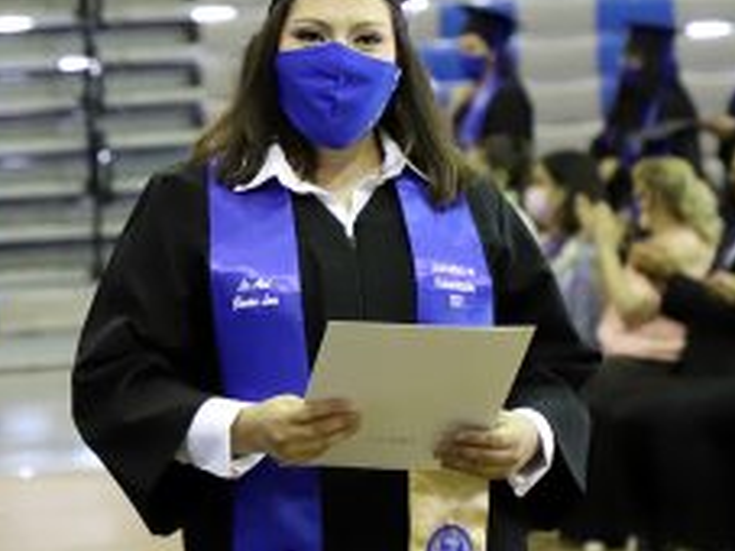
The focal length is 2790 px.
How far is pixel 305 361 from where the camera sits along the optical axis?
3365 mm

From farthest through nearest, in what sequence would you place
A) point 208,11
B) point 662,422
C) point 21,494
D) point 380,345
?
1. point 208,11
2. point 21,494
3. point 662,422
4. point 380,345

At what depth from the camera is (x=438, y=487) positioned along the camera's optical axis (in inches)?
132

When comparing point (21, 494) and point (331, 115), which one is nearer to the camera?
point (331, 115)

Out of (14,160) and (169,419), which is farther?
(14,160)

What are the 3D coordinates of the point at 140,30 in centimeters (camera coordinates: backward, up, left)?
(-1706, 150, 139)

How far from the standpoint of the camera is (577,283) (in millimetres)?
10201

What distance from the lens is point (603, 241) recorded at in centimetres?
962

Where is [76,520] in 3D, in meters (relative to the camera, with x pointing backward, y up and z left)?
(-10.41, -0.92, 1.09)

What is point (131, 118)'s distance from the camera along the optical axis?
55.7ft

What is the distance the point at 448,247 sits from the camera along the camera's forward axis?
11.2 ft

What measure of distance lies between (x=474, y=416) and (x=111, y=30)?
1393cm

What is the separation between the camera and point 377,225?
3426 millimetres

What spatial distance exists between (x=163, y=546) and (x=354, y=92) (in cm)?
664

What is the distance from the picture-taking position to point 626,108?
13.3 m

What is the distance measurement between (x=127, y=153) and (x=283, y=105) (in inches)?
533

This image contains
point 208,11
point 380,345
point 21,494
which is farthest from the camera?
point 208,11

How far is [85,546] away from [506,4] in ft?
25.7

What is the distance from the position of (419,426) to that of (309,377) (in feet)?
0.64

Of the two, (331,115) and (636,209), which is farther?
(636,209)

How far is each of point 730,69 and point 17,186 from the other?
4390 mm

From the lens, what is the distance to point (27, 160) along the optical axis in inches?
668

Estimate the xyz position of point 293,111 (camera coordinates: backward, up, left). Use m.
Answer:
(-3.42, 0.20, 0.09)
